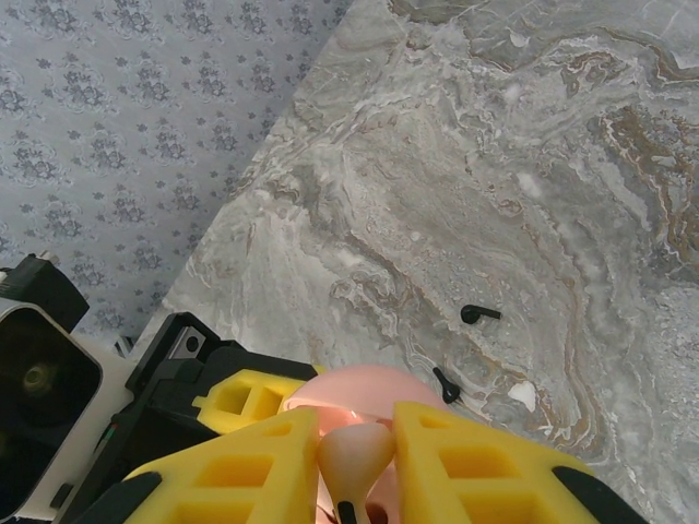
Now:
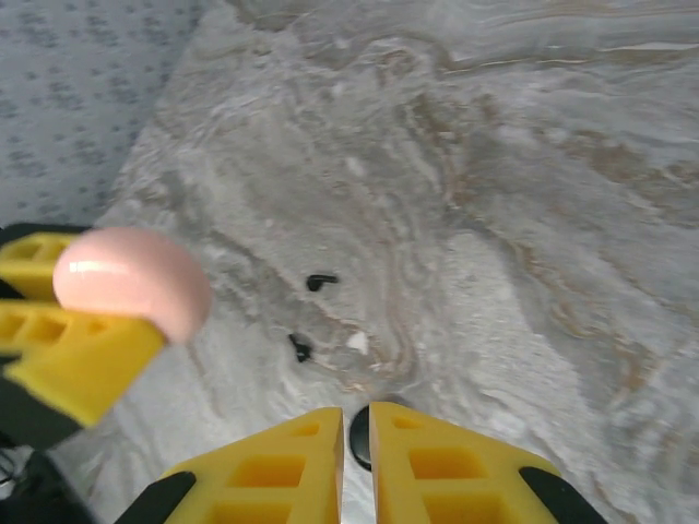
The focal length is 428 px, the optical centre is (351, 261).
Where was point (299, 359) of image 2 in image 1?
[446, 399]
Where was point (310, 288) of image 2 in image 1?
[464, 319]
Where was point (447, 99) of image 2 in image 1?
[666, 116]
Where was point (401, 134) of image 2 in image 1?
[596, 153]
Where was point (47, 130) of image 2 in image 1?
[191, 113]
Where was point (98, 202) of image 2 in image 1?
[226, 187]
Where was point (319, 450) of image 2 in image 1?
on the gripper
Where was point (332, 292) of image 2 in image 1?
[492, 328]
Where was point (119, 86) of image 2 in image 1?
[260, 74]
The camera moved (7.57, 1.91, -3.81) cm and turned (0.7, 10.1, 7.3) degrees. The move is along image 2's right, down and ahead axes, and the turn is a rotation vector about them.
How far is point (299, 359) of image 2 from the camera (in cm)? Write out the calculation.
Same point in image 1: (446, 399)
Lens distortion: small
Without the rotation = (446, 399) rotated by (-0.7, -10.1, -7.3) degrees = (386, 393)
Disparity in x = 386 - 299 = 87 px
Pixels from centre = 386 - 351 = 35 px
Depth = (focal length * move right - pixels from centre * move ahead) / disparity = (428 * 7.57 - 35 * (-3.81)) / 87 = (3239.96 - (-133.35)) / 87 = 3373.31 / 87 = 38.8 cm
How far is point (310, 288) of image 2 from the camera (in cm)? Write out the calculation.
Same point in image 1: (464, 319)
Lens distortion: small
Without the rotation = (464, 319) rotated by (-0.7, -10.1, -7.3) degrees = (393, 313)
Disparity in x = 393 - 310 = 83 px
Pixels from centre = 393 - 351 = 42 px
Depth = (focal length * move right - pixels from centre * move ahead) / disparity = (428 * 7.57 - 42 * (-3.81)) / 83 = (3239.96 - (-160.02)) / 83 = 3399.98 / 83 = 41.0 cm
